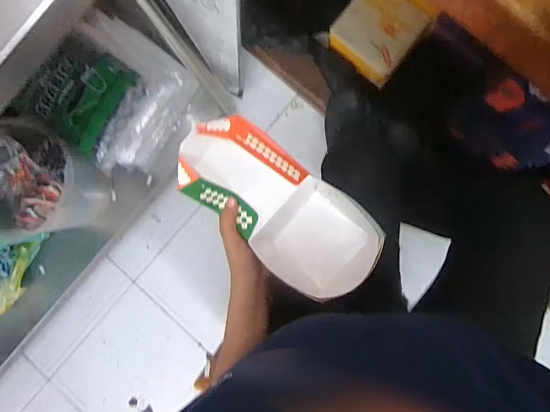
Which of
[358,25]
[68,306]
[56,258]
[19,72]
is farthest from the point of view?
[68,306]

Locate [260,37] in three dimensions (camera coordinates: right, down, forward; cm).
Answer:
(-4.0, -45.3, 108.3)

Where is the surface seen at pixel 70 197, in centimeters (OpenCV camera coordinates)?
(-43.7, -1.9, 86.0)

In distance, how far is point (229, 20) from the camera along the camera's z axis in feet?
3.027

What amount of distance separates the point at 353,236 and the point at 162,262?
2.915ft

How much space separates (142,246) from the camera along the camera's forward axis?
1239 mm

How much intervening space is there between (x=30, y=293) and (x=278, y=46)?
0.995 meters

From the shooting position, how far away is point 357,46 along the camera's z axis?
3.203 ft

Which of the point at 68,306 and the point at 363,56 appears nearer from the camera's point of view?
the point at 363,56

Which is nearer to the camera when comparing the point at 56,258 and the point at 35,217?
the point at 35,217

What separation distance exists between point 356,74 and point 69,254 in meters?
0.934

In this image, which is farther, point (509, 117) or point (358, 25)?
point (358, 25)

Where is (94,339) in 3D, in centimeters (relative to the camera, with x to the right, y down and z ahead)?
(-56.3, 41.8, 126.2)

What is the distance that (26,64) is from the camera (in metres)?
0.385

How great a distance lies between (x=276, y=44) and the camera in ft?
3.580

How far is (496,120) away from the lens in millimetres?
882

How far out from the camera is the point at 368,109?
1.056 meters

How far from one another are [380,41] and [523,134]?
38.0 centimetres

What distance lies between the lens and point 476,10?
0.364 meters

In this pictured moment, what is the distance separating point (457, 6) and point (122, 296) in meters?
1.175

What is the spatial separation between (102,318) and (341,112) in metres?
0.949

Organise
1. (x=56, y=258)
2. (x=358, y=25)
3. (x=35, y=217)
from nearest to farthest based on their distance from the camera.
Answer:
(x=35, y=217) < (x=358, y=25) < (x=56, y=258)

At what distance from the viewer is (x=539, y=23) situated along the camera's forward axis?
1.086 feet
